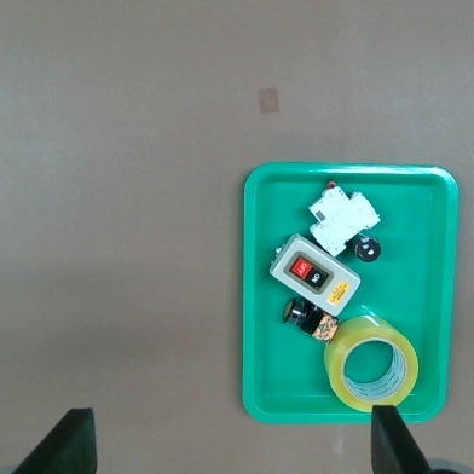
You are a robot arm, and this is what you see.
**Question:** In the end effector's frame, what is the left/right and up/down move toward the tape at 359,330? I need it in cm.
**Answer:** Go 12.7cm to the right and 8.8cm down.

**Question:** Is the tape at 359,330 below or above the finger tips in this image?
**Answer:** In the image, the tape at 359,330 is above the finger tips.

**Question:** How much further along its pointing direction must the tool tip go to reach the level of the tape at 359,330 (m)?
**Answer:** Still 0.409m.

